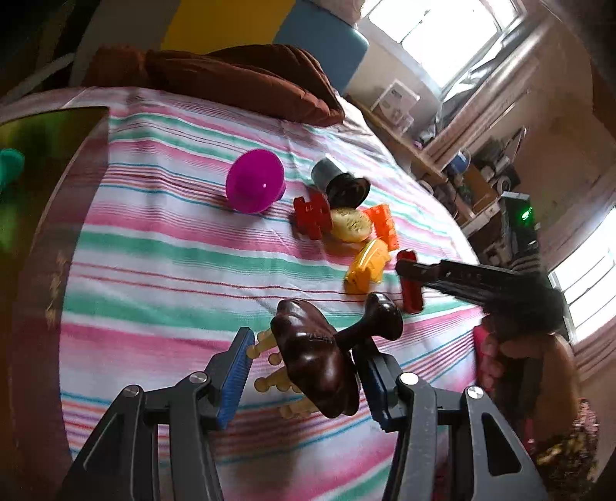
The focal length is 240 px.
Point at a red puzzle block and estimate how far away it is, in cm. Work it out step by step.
Pixel: (313, 218)
Endpoints: (295, 219), (330, 213)
Span in pixels = √((330 − 295)² + (219 − 213)²) = 36 px
Physical span ≈ 3.2 cm
Depth = focal length × physical span / span in pixels = 240 × 3.2 / 36 = 21.3 cm
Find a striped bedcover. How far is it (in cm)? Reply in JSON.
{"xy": [169, 270], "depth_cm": 13.1}
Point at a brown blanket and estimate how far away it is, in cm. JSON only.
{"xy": [283, 82], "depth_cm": 30.1}
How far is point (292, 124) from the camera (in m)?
0.36
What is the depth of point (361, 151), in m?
0.48
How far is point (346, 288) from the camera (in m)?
0.21
